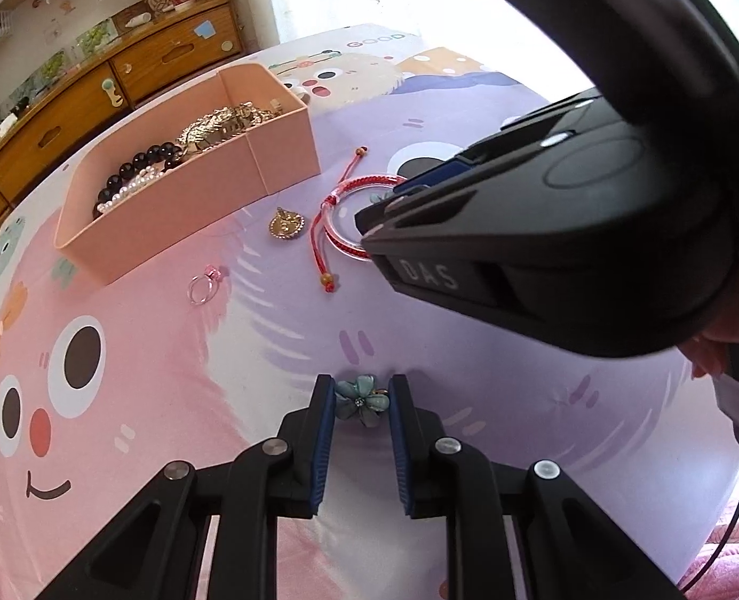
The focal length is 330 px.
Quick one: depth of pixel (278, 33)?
0.442 meters.
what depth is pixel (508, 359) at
0.135 meters.
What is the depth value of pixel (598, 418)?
0.118 meters.
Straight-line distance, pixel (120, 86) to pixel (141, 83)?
0.058 meters.
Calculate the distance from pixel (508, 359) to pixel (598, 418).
0.056 meters.
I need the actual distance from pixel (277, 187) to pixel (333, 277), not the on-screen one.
0.075 meters.
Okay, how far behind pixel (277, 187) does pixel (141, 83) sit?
0.359 meters.
